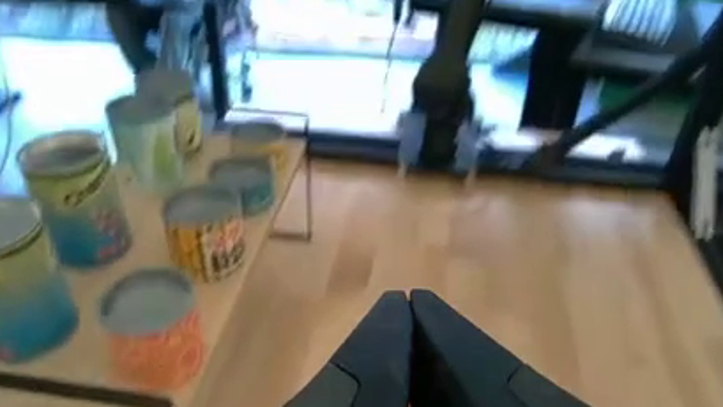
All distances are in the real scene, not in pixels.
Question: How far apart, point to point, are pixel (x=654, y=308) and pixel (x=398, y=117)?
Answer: I'd say 58.0 centimetres.

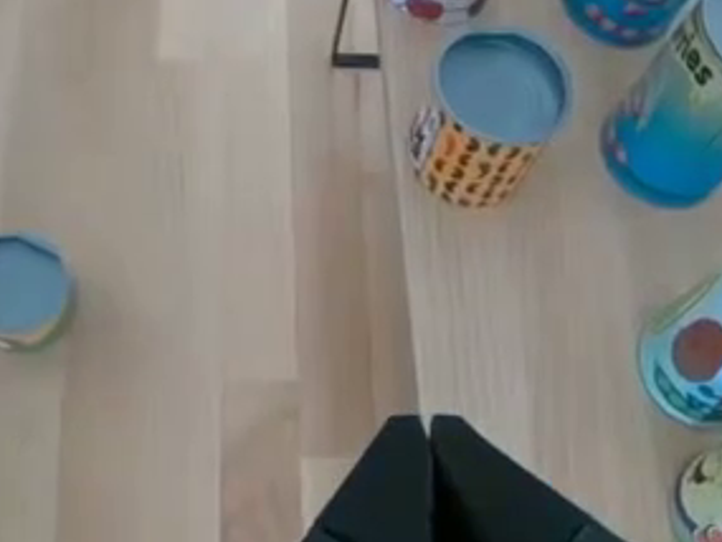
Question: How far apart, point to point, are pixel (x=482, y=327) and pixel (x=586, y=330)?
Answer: I'd say 5.1 centimetres.

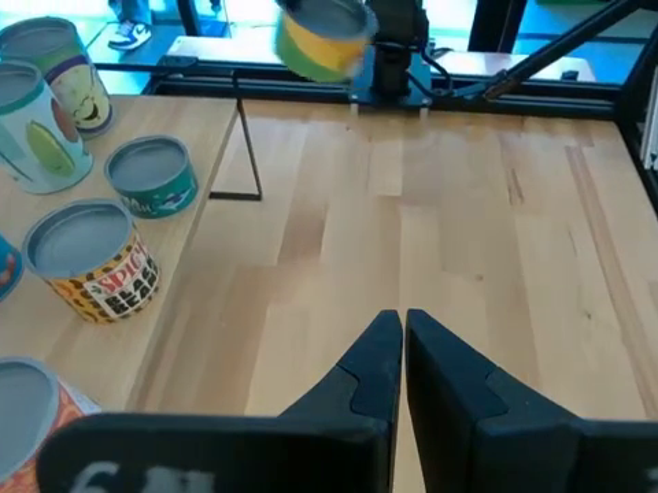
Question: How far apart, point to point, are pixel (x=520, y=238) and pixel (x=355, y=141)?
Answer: I'd say 27.0 centimetres.

